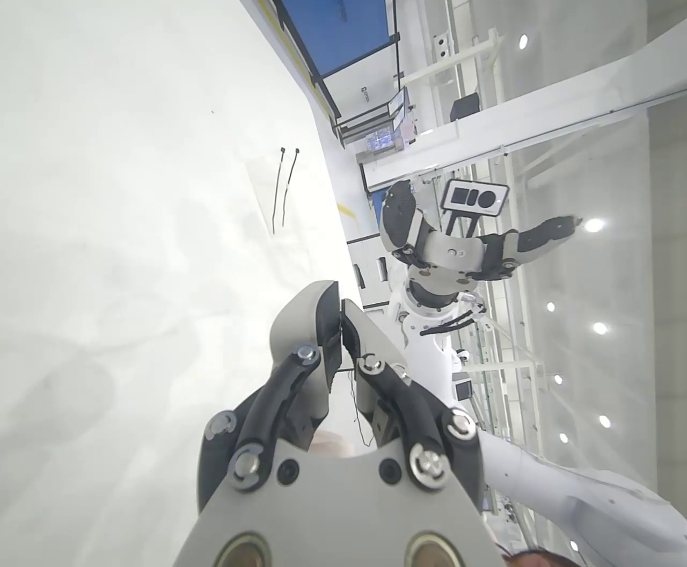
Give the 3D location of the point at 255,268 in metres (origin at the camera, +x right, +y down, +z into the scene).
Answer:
(-0.095, -0.034, 0.264)

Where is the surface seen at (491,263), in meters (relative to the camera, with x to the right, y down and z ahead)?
(0.133, -0.032, 0.213)

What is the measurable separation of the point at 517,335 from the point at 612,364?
1.72 meters

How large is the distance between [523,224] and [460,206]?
5.42 metres

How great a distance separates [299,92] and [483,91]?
5.12 metres

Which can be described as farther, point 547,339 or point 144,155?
point 547,339

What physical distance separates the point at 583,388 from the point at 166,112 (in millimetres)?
5630

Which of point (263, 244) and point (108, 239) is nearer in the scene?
point (108, 239)

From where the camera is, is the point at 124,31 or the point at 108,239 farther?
the point at 124,31

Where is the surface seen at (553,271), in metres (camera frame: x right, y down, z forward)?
(3.530, -0.469, 3.984)

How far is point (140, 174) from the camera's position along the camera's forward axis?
16.2 centimetres

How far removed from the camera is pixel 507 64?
11.996ft

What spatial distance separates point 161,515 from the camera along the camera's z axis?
13.4 centimetres

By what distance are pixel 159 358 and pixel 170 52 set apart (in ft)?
0.86

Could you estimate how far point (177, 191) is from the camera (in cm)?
18.8

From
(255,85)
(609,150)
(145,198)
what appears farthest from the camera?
(609,150)

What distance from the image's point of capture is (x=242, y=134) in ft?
0.96

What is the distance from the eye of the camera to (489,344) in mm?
5287

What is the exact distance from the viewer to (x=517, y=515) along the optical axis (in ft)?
12.65

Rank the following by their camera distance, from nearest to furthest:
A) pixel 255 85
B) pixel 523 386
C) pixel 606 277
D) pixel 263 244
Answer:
1. pixel 263 244
2. pixel 255 85
3. pixel 606 277
4. pixel 523 386

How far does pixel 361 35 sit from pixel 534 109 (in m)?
2.28

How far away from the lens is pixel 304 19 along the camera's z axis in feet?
6.42

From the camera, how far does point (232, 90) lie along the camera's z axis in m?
0.29
